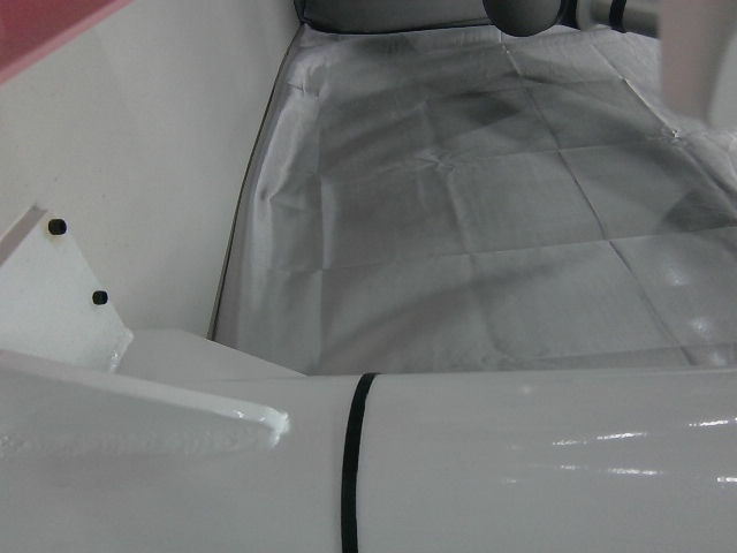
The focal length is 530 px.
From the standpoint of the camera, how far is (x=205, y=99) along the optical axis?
1.973ft

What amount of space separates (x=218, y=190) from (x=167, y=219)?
136 mm

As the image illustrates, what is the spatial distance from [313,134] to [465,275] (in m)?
0.355

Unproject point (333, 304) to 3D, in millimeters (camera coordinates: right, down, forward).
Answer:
(-42, 32, 595)

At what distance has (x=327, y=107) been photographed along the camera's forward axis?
872mm

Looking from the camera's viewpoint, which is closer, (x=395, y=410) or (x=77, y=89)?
(x=395, y=410)

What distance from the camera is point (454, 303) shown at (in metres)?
0.592

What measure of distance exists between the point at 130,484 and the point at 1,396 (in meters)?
0.072

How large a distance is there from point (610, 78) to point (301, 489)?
924 mm

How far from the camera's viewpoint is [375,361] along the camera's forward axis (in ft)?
1.789

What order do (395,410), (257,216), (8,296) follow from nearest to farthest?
(395,410) < (8,296) < (257,216)

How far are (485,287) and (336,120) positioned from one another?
1.316 ft

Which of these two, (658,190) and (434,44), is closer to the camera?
(658,190)

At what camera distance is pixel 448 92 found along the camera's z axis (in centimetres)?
90.5

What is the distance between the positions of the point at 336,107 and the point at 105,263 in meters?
0.564

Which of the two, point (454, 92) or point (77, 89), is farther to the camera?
point (454, 92)

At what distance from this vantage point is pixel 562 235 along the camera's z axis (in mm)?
658

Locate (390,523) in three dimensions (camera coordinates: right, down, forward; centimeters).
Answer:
(0.9, 10.8, 23.2)

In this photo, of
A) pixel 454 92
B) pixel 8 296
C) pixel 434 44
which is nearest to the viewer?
pixel 8 296

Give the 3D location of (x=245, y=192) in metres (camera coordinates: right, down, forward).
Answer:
(-0.163, -0.109, 0.696)

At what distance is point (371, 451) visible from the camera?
24.7 cm

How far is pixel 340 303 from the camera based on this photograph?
59.6 centimetres

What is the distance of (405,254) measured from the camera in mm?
645
